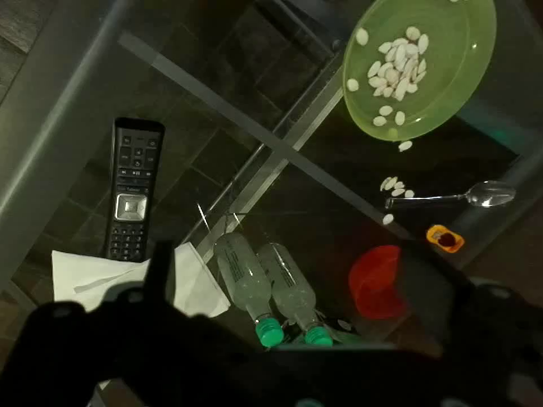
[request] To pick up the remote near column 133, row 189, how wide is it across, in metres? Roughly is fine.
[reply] 0.05 metres
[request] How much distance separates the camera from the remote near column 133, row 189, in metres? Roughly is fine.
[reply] 0.45 metres
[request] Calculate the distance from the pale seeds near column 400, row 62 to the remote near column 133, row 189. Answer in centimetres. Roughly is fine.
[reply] 33 centimetres
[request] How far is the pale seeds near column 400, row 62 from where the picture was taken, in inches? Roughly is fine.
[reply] 19 inches
